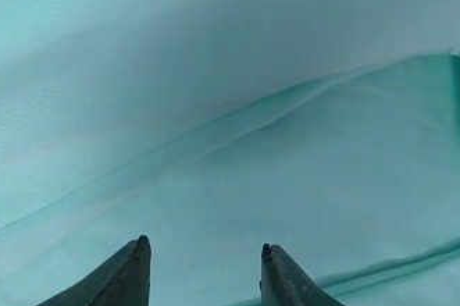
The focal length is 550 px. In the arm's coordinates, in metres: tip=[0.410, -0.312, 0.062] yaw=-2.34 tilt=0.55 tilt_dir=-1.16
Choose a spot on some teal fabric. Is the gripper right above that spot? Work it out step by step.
Teal fabric: pixel (387, 67)
Where the gripper would land: (180, 193)
Offset right in the image ≈ 0.072 m
Offset up in the image ≈ 0.042 m
Image right, in the arm's axes = (cos(yaw), sin(yaw)) = (cos(-2.34), sin(-2.34)) = (-0.696, -0.718)
Image up, in the arm's axes = (-sin(yaw), cos(yaw)) = (0.718, -0.696)
Move = offset right × image right + offset up × image up = 0.072 × (-0.696, -0.718) + 0.042 × (0.718, -0.696) = (-0.020, -0.081) m
Goal = tip + move = (0.410, -0.312) + (-0.020, -0.081) = (0.390, -0.393) m
Distance to move = √((-0.020)² + (-0.081)²) = 0.083 m
Lined up (within 0.02 m)? 0.083 ≥ 0.02, so no
